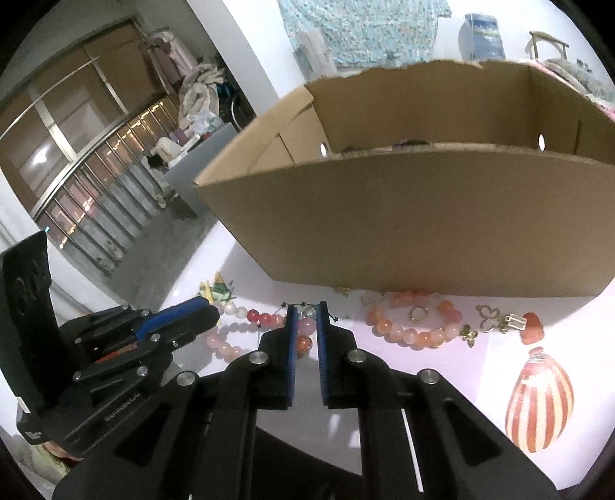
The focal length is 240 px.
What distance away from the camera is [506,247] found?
8.5cm

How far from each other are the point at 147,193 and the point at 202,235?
1.31 m

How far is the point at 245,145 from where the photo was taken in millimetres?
177

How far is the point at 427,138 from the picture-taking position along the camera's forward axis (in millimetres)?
236

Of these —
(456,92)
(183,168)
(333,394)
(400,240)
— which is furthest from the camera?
(183,168)

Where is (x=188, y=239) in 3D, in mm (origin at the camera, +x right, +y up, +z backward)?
(-752, 109, -1427)

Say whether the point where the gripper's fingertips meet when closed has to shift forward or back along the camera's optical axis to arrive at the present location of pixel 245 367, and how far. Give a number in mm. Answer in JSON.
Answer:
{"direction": "back", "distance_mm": 56}

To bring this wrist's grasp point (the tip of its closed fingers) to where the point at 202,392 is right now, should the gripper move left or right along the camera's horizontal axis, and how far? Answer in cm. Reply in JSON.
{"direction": "left", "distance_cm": 3.5}

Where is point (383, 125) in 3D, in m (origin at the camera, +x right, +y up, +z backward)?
(0.098, 0.161, -0.251)

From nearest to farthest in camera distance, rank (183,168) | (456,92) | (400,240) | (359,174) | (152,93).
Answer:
(359,174) → (400,240) → (456,92) → (183,168) → (152,93)

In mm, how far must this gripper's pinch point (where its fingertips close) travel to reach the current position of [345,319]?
48

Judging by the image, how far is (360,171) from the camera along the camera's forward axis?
8.8 cm

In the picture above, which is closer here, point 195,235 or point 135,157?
point 195,235

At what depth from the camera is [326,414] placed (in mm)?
128

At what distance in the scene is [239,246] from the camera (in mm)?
274

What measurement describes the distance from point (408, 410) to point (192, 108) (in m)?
2.11

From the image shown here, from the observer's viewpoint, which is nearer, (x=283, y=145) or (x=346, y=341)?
(x=346, y=341)

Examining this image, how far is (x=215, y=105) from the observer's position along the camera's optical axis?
4.963 feet

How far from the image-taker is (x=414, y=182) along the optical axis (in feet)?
0.27

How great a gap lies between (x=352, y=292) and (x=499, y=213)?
0.402 ft

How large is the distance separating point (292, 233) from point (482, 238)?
0.11 metres

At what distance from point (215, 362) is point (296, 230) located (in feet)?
0.47

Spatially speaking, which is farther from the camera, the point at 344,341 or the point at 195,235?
the point at 195,235

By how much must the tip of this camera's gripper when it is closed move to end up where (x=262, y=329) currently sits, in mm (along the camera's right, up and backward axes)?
(-36, -25, -61)

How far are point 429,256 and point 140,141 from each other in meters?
2.70

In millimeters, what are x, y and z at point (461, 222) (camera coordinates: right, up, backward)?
(70, 15, -88)

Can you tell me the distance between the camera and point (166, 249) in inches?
59.30
